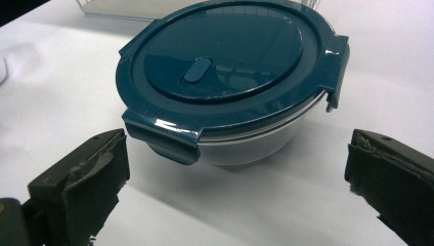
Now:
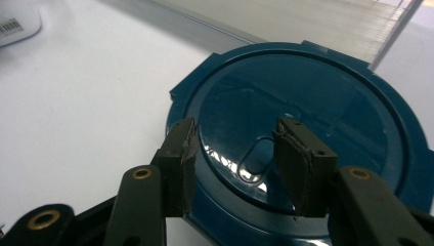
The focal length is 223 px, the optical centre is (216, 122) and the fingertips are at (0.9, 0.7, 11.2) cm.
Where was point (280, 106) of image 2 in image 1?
[211, 39]
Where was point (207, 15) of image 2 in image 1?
[158, 12]
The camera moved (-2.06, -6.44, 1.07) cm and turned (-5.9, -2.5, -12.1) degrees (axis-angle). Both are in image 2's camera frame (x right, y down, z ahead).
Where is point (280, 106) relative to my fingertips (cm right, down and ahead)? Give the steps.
Match in image 1: (211, 39)
Lens distortion: small
Without the rotation = (211, 39) rotated by (5.9, 2.5, 12.1) degrees = (241, 14)
Shift in y = 14 − 106 = -92 px
Pixels from centre = 14 − 122 = -108 px
Depth = (focal length × move down − pixels from centre × move ahead) / shift = (223 × (-6.44) − (-108) × 1.07) / (-92) = (-1436.12 − (-115.56)) / (-92) = -1320.56 / (-92) = 14.4 cm
Right of the camera = (x − centre x) × depth / focal length = (280 − 216) × 14.4 / 223 = 4.1 cm
Down from the camera = (y − centre y) × depth / focal length = (106 − 122) × 14.4 / 223 = -1.0 cm
From the fingertips = (right, down, depth) − fingertips = (4.1, -1.0, 14.4) − (0.9, 0.7, 11.2) = (3.2, -1.7, 3.2) cm
Would closing now pinch that exact spot? no
